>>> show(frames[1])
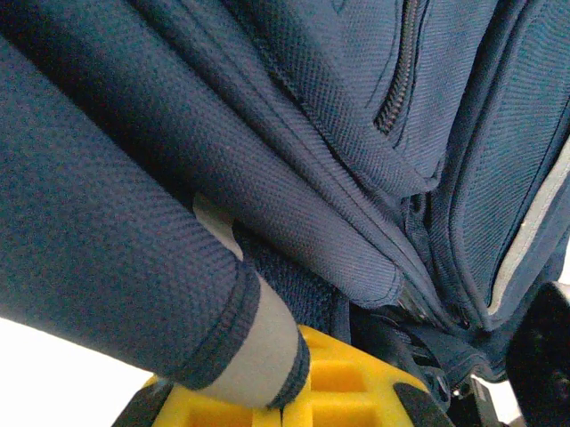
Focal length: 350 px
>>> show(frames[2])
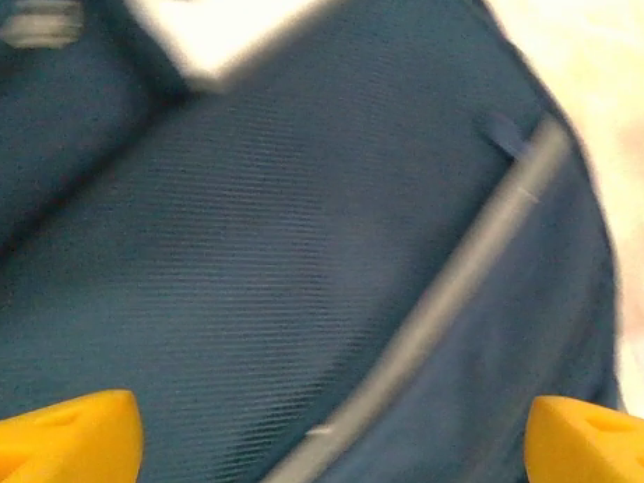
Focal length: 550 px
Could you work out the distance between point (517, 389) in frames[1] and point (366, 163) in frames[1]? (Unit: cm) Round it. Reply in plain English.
As the crow flies, point (517, 389) in frames[1] to point (366, 163) in frames[1] is 10 centimeters.
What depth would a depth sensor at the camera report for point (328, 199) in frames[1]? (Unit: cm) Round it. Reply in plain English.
The range from the camera to point (328, 199) in frames[1] is 9 centimeters.
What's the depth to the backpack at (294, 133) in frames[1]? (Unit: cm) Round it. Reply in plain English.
Along the camera's viewing axis, the backpack at (294, 133) in frames[1] is 8 centimeters out.
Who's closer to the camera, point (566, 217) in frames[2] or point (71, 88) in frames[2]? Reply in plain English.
In the comparison between point (566, 217) in frames[2] and point (71, 88) in frames[2], the closer to the camera is point (71, 88) in frames[2].
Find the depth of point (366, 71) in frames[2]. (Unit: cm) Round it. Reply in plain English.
The estimated depth of point (366, 71) in frames[2] from the camera is 22 centimeters.
